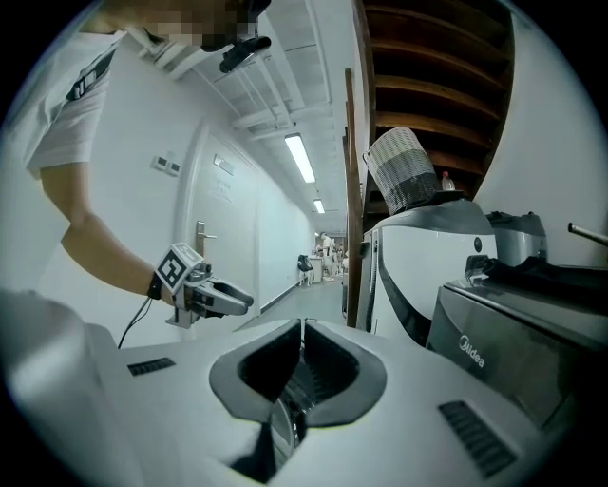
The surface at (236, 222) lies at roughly 1.49 m from the camera.
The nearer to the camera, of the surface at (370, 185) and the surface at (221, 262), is the surface at (370, 185).
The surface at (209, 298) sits 0.22 m from the camera.
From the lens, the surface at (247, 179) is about 1.63 m away.
